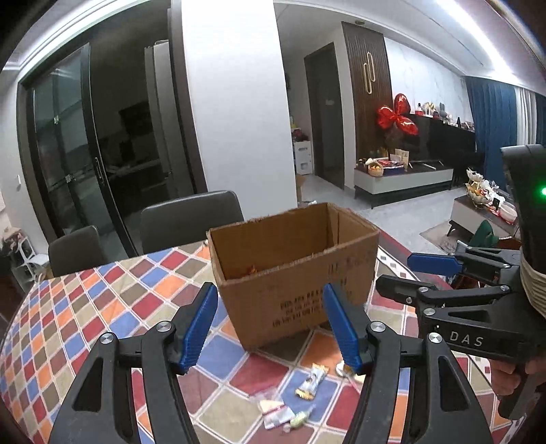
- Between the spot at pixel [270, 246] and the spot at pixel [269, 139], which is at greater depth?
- The spot at pixel [269, 139].
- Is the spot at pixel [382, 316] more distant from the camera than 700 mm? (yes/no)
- No.
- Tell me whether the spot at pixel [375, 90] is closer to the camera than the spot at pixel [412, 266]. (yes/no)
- No.
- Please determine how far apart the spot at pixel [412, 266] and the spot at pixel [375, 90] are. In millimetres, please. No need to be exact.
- About 2617 mm.
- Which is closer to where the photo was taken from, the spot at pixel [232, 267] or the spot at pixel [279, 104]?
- The spot at pixel [232, 267].
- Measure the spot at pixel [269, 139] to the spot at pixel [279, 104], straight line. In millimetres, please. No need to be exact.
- About 242 mm.
